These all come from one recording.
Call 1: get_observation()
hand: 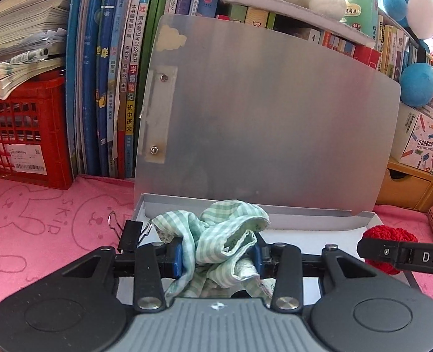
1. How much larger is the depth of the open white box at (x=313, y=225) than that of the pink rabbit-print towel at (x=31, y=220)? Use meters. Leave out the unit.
0.062
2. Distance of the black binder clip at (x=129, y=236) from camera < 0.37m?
yes
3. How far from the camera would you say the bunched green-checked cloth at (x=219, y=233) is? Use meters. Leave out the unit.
0.115
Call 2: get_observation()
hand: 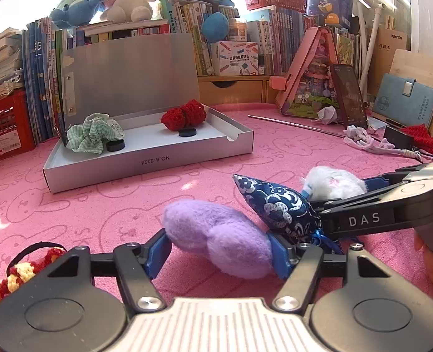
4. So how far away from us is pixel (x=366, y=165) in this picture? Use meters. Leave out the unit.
0.322
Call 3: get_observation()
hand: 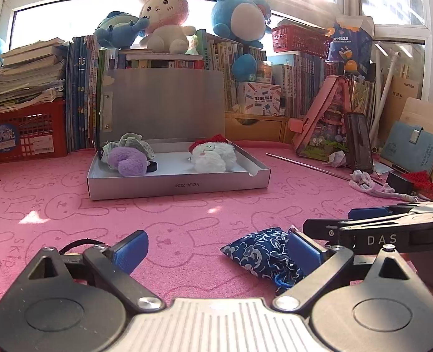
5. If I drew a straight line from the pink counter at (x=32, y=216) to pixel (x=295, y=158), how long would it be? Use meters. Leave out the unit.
0.596
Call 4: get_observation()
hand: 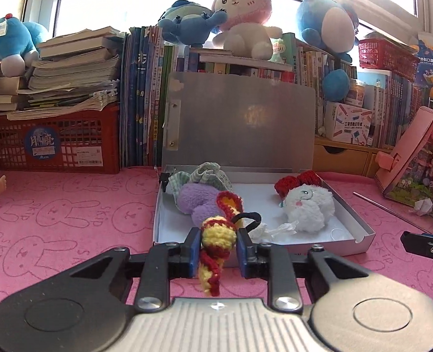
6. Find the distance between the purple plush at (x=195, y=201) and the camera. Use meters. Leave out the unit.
0.306
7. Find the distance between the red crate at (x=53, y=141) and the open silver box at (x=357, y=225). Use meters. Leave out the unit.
0.592
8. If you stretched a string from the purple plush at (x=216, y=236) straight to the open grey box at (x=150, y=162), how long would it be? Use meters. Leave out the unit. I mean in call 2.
0.196
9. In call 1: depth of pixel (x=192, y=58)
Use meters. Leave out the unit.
0.213
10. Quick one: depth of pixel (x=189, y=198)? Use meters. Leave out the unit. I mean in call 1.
0.229
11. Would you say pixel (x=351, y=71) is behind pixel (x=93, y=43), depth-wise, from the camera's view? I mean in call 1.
yes
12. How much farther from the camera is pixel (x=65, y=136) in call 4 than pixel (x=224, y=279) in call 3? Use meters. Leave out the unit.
0.201
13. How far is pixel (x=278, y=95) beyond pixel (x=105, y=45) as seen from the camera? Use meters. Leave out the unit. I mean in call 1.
0.047
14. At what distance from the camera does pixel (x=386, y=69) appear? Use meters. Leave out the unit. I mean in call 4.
0.491
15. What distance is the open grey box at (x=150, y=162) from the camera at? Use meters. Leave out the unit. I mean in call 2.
0.289
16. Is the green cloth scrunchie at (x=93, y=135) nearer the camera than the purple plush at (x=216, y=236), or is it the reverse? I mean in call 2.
purple plush
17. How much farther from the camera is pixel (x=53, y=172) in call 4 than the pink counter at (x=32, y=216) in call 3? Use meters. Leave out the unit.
0.171
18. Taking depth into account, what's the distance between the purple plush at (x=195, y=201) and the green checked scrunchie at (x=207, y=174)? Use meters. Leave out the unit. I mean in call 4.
0.045
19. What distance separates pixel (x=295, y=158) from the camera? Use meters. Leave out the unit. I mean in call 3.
0.600
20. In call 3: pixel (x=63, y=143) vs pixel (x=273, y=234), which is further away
pixel (x=63, y=143)
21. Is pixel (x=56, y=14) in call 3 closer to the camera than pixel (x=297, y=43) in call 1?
no
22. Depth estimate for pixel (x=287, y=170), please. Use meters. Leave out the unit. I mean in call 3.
0.505
